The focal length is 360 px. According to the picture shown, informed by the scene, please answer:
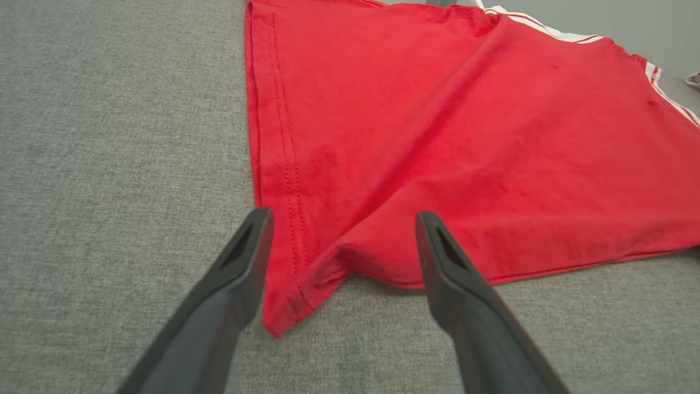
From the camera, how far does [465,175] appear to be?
193mm

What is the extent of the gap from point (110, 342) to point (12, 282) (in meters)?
0.04

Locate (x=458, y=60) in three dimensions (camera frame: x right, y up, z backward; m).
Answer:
(0.088, 0.111, -0.294)

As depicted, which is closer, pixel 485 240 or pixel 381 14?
pixel 485 240

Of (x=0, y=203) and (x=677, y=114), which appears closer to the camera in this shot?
(x=0, y=203)

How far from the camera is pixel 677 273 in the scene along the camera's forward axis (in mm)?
201

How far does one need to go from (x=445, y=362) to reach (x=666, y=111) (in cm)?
33.7

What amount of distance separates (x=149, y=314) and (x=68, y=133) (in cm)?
10.3

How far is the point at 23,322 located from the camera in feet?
0.37

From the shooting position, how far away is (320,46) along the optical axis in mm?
259

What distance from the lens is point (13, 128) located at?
0.514 feet

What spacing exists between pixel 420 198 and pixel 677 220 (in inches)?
6.35

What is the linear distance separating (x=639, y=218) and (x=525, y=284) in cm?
9.2

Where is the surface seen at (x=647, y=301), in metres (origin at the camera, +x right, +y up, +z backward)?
(0.155, -0.055, -0.186)

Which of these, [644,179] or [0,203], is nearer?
[0,203]

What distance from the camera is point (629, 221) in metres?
0.20

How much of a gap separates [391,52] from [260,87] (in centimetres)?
12.0

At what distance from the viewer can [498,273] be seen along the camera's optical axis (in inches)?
6.69

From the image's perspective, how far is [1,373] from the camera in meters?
0.10

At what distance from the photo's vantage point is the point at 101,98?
0.18 metres

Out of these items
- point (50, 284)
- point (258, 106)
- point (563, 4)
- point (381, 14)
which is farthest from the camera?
point (563, 4)

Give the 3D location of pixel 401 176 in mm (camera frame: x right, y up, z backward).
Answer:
(27, 11, -191)

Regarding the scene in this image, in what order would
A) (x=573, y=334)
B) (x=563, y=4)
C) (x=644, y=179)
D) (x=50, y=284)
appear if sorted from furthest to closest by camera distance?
1. (x=563, y=4)
2. (x=644, y=179)
3. (x=573, y=334)
4. (x=50, y=284)
